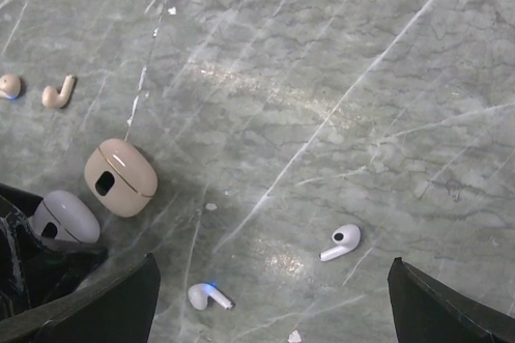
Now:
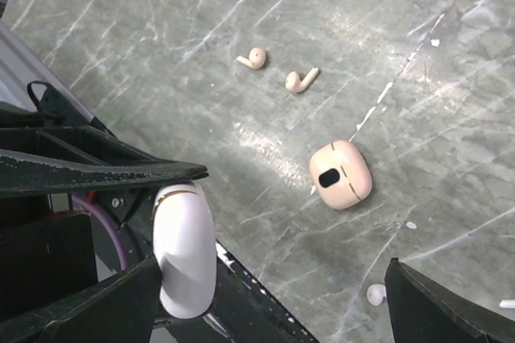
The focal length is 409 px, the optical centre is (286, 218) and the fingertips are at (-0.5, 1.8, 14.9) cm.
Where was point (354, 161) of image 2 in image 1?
[131, 158]
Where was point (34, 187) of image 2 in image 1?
out of view
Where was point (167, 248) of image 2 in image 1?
out of view
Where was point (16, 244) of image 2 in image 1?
out of view
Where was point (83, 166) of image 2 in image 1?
out of view
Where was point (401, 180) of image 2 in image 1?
[186, 162]
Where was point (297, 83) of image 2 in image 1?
[54, 97]
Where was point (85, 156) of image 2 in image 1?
out of view
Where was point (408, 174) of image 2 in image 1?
[191, 153]
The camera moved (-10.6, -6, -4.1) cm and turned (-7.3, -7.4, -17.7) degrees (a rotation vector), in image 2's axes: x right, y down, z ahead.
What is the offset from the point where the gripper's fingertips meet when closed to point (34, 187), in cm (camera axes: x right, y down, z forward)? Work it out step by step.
In image 1: out of view, so can't triangulate
Depth ≈ 14.8 cm
Right of the camera = (x - centre x) · depth / focal length = (34 - 286) · 14.8 / 409 = -9.1 cm
Down from the camera = (y - centre y) · depth / focal length = (187 - 218) · 14.8 / 409 = -1.1 cm
Offset = (right, down, depth) - fingertips = (-9.1, -1.1, 14.8) - (-0.5, 1.8, 14.9) = (-8.6, -2.9, -0.1) cm
If I closed now, would that point be between the fingertips? no
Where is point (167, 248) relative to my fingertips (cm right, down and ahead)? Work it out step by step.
In image 1: out of view, so can't triangulate
Depth ≈ 15.1 cm
Right of the camera = (x - centre x) · depth / focal length = (167 - 286) · 15.1 / 409 = -4.4 cm
Down from the camera = (y - centre y) · depth / focal length = (248 - 218) · 15.1 / 409 = 1.1 cm
Offset = (right, down, depth) - fingertips = (-4.4, 1.1, 15.1) - (-0.5, 1.8, 14.9) = (-3.9, -0.7, 0.2) cm
If I closed now, would that point be between the fingertips? maybe
